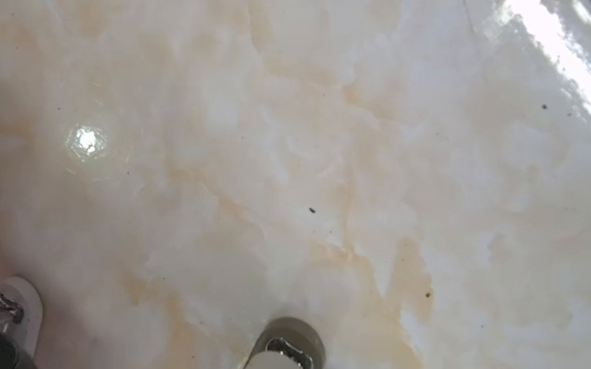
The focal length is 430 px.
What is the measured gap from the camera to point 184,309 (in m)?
0.177

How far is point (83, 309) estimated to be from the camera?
188 mm

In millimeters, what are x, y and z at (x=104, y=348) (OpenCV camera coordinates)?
(-88, 71, 188)

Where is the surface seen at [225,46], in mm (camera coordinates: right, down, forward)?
(-26, -47, 161)

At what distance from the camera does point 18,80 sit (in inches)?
7.15

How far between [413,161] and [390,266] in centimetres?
3.6

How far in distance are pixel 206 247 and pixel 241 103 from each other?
0.055m

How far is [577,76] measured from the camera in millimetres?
139

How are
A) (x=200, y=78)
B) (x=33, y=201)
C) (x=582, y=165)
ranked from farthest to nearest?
(x=33, y=201) → (x=200, y=78) → (x=582, y=165)

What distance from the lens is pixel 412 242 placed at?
154mm

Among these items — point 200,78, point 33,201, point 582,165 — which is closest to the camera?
point 582,165

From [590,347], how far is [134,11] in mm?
197

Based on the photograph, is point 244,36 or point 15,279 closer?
point 244,36

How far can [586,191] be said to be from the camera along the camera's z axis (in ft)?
0.462

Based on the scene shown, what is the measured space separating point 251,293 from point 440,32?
11.0 centimetres

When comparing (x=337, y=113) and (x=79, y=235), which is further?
(x=79, y=235)

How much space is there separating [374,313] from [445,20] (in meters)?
0.096

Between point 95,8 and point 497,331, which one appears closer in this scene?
point 497,331

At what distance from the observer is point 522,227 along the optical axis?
5.74 inches

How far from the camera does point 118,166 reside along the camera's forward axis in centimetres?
17.6

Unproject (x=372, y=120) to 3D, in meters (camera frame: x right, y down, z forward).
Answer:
(0.026, -0.020, 0.153)

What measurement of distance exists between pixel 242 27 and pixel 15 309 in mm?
151

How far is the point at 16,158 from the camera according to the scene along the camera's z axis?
18.7cm
